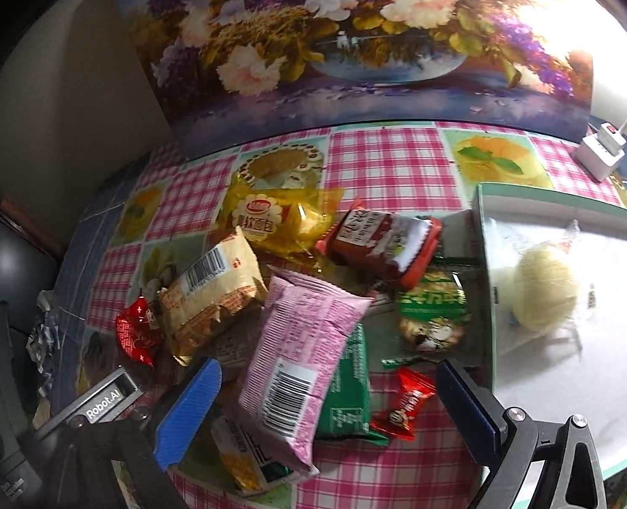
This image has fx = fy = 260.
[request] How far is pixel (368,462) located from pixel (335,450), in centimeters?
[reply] 2.4
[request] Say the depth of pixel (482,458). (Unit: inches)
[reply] 1.9
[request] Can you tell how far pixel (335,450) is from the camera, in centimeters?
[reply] 13.4
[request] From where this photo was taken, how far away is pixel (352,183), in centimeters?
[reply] 23.3
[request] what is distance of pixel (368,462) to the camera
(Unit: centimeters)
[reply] 12.4
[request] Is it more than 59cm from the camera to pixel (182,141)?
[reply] No
